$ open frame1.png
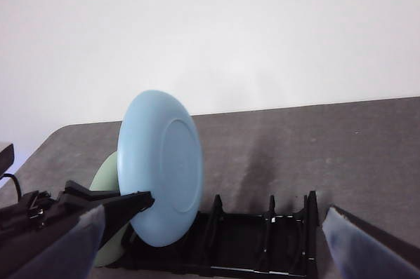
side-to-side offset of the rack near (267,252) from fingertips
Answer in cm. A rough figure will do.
right 8
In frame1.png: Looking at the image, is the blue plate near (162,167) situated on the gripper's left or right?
left
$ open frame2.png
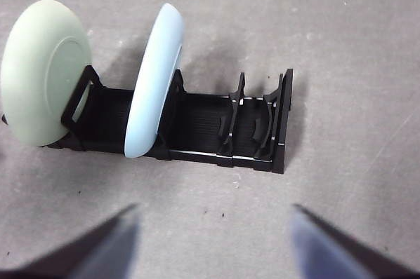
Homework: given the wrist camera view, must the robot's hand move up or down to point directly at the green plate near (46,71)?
up
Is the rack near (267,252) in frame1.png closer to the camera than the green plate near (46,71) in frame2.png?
nope
